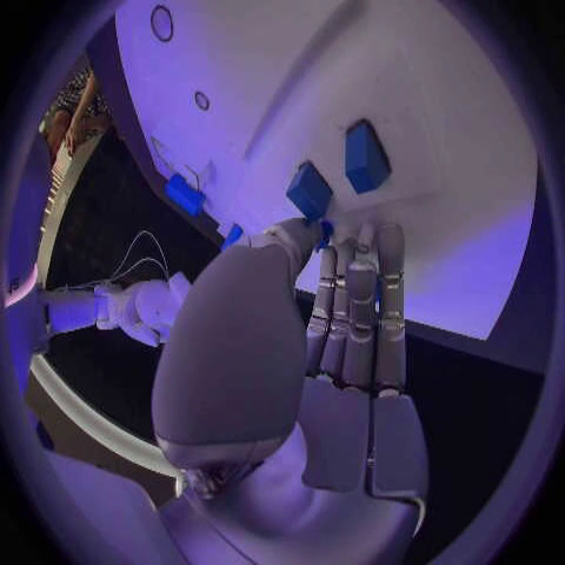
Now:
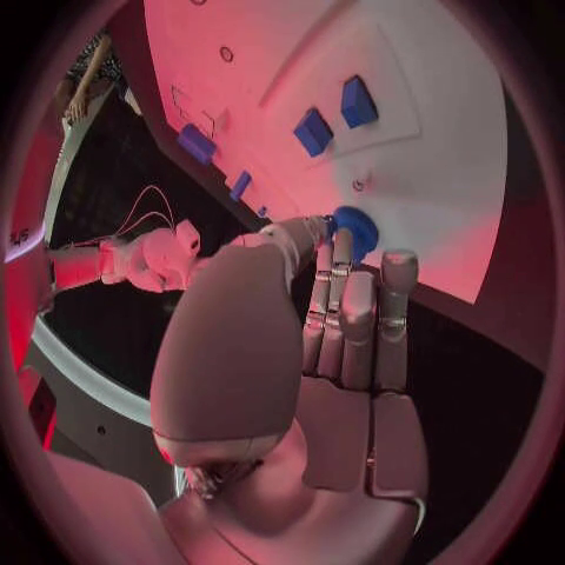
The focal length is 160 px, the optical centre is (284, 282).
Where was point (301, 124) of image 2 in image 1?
[295, 183]
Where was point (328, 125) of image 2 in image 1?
[327, 181]
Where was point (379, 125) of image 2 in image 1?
[391, 182]
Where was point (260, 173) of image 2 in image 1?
[252, 227]
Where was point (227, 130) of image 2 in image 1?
[214, 181]
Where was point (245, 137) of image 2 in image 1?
[233, 190]
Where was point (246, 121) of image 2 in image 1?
[233, 175]
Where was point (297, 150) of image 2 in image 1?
[290, 207]
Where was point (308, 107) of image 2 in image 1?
[302, 161]
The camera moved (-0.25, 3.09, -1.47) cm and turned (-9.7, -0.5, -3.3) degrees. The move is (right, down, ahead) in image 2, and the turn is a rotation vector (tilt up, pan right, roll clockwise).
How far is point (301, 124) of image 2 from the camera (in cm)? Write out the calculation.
Same point in image 1: (295, 183)
Lens distortion: too large to triangulate
Depth ≈ 8.7 cm
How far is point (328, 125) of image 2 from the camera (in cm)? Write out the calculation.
Same point in image 1: (327, 181)
Lens distortion: too large to triangulate
Depth ≈ 9.1 cm
